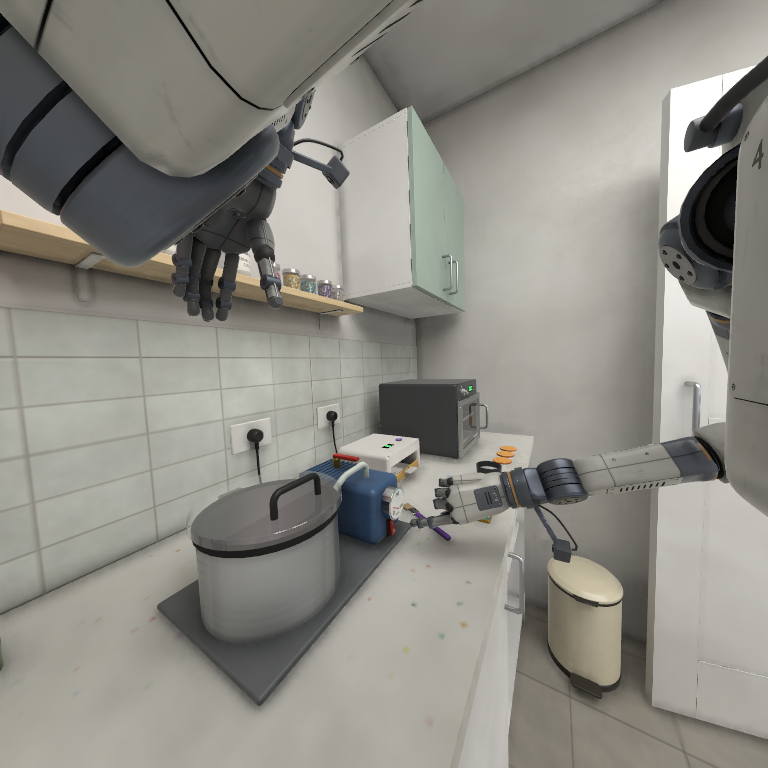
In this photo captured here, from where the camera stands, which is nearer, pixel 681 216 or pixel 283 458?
pixel 681 216

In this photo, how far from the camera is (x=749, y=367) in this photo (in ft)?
0.575

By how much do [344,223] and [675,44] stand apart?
54.29 inches

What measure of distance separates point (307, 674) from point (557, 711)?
4.193ft

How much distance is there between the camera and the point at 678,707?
96.5 centimetres

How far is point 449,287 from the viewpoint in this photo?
3.681 feet

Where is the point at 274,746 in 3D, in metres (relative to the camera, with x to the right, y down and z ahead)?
(-0.100, 0.332, 0.256)

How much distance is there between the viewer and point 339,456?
2.010ft

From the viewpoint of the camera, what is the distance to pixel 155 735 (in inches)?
10.53

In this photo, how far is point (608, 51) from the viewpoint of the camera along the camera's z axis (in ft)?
3.688

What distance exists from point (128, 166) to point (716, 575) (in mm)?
1569

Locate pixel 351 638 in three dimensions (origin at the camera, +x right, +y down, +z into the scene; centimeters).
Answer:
(-4.1, 32.3, 35.6)

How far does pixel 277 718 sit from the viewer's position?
27.7cm

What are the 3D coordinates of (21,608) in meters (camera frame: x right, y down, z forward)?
(-0.544, 0.337, 0.421)

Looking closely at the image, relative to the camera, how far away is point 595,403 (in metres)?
1.234

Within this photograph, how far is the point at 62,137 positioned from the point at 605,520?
5.652 feet

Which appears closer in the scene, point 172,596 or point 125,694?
point 125,694

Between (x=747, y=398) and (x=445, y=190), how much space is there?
4.182ft

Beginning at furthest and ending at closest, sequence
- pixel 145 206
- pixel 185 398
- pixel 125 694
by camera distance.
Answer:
pixel 185 398, pixel 125 694, pixel 145 206

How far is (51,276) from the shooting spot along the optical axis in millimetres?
452

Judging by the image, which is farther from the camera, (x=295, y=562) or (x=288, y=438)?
(x=288, y=438)

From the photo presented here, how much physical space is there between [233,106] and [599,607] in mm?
1538

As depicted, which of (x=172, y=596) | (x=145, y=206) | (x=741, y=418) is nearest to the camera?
(x=145, y=206)
